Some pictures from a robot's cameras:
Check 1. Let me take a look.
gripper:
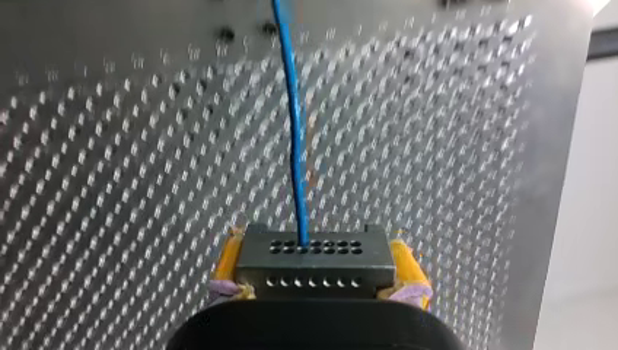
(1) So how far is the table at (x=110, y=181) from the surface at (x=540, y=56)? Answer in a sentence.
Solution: Measured point to point, the table at (x=110, y=181) and the surface at (x=540, y=56) are 36.0 centimeters apart.
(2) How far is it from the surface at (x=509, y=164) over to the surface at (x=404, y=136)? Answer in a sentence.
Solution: Going straight from the surface at (x=509, y=164) to the surface at (x=404, y=136) covers 10.8 centimeters.
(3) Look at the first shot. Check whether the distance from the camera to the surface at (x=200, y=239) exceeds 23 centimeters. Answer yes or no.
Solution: yes
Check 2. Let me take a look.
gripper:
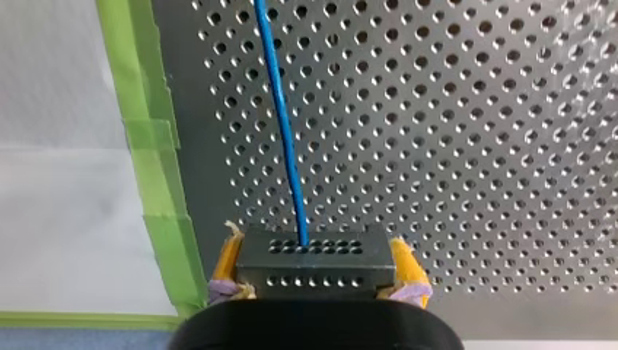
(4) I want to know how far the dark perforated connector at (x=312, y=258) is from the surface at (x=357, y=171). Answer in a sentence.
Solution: Measured in 3D, the distance from the dark perforated connector at (x=312, y=258) to the surface at (x=357, y=171) is 24.2 centimeters.
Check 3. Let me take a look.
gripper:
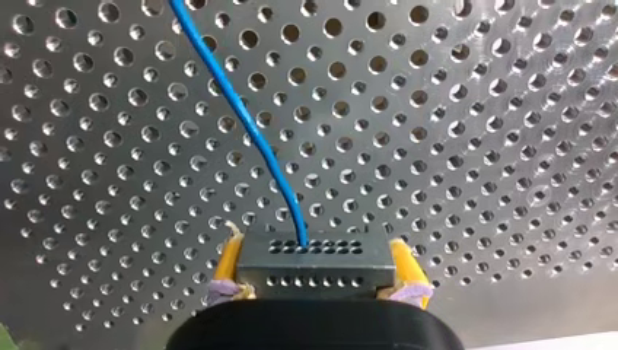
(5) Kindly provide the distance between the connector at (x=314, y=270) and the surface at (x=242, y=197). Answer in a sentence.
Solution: From the connector at (x=314, y=270) to the surface at (x=242, y=197) it is 14.5 centimeters.
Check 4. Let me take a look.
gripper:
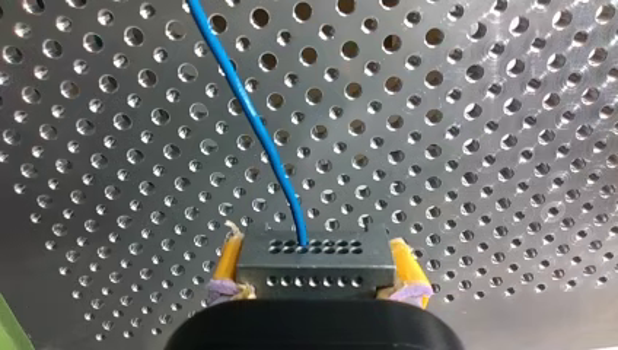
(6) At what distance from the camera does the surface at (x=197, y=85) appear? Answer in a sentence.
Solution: The camera is separated from the surface at (x=197, y=85) by 21.9 centimeters.
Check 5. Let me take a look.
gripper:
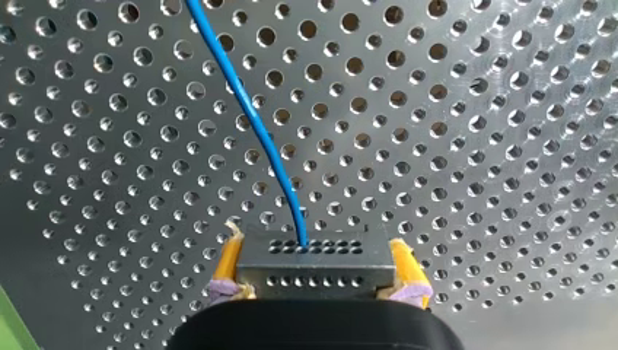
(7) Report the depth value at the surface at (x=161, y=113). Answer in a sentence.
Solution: The surface at (x=161, y=113) is at a depth of 22.6 centimeters.
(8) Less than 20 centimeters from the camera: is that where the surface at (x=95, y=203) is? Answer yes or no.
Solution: no
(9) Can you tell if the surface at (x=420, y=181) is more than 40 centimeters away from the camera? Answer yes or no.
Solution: no
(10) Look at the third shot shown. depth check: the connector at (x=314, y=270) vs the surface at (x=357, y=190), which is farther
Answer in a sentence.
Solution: Between the connector at (x=314, y=270) and the surface at (x=357, y=190), the greater distance from the camera belongs to the surface at (x=357, y=190).
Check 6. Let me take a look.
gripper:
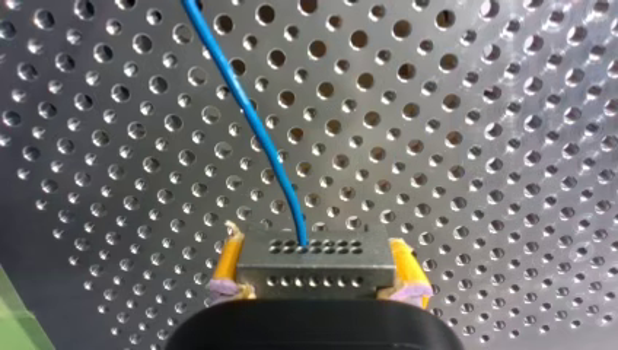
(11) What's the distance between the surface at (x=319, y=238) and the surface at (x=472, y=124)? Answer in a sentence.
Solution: The surface at (x=319, y=238) and the surface at (x=472, y=124) are 14.0 centimeters apart.
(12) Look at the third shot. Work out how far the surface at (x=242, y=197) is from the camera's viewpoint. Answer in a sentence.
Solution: The range from the camera to the surface at (x=242, y=197) is 25.2 centimeters.
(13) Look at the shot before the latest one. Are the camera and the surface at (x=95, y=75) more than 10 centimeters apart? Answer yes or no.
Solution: yes
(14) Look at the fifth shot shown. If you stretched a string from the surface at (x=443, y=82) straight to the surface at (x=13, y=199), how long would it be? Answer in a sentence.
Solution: The distance of the surface at (x=443, y=82) from the surface at (x=13, y=199) is about 24.5 centimeters.
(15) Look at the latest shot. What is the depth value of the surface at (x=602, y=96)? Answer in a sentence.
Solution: The surface at (x=602, y=96) is at a depth of 22.0 centimeters.
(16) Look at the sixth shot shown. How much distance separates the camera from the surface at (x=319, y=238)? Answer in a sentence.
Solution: Looking through the camera, the surface at (x=319, y=238) is about 12.3 centimeters away.
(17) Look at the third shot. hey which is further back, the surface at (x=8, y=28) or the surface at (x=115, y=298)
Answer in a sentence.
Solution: Looking at the surface at (x=8, y=28) and the surface at (x=115, y=298), the one further back is the surface at (x=115, y=298).
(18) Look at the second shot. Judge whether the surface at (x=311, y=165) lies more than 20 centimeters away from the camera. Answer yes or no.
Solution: yes
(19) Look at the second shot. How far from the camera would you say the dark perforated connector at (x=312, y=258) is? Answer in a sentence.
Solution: The distance between the lens and the dark perforated connector at (x=312, y=258) is 11.5 centimeters.
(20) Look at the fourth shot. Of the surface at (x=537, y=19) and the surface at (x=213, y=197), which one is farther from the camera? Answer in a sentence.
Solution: Of the surface at (x=213, y=197) and the surface at (x=537, y=19), the more distant from the viewpoint is the surface at (x=213, y=197).
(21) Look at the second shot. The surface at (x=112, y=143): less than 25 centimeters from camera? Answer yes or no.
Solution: no
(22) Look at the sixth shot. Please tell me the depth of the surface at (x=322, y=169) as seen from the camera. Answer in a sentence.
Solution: Looking through the camera, the surface at (x=322, y=169) is about 23.9 centimeters away.
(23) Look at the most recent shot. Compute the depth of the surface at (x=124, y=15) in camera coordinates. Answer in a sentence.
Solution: The depth at the surface at (x=124, y=15) is 20.3 centimeters.
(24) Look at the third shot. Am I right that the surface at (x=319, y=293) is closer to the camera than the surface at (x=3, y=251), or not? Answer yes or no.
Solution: yes
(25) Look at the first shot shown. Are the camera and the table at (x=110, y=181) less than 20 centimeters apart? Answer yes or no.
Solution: no
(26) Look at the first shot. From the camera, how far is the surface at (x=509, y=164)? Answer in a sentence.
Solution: From where the picture was taken, the surface at (x=509, y=164) is about 40.2 centimeters away.
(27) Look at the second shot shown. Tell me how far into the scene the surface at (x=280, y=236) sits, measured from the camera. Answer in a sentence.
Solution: Seen from the camera, the surface at (x=280, y=236) lies at a depth of 12.3 centimeters.
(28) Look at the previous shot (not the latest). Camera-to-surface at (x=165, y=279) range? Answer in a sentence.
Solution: From the lens, the surface at (x=165, y=279) is about 28.0 centimeters away.
